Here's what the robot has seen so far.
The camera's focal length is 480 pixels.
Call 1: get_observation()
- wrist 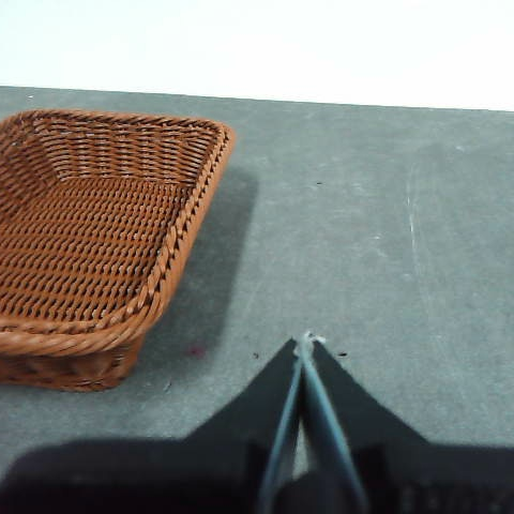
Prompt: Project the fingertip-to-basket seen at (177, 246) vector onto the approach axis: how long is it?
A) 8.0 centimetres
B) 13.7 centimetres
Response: B)

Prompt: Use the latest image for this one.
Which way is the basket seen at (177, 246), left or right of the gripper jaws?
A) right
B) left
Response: B)

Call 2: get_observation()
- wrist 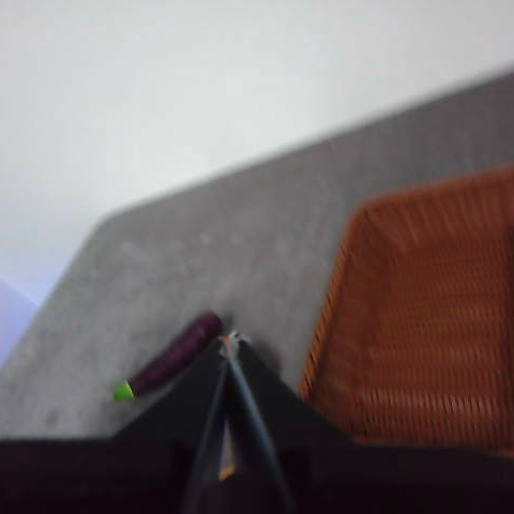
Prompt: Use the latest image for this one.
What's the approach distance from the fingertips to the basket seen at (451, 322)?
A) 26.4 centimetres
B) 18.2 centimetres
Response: A)

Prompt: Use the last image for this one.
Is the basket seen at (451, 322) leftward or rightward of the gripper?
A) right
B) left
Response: A)

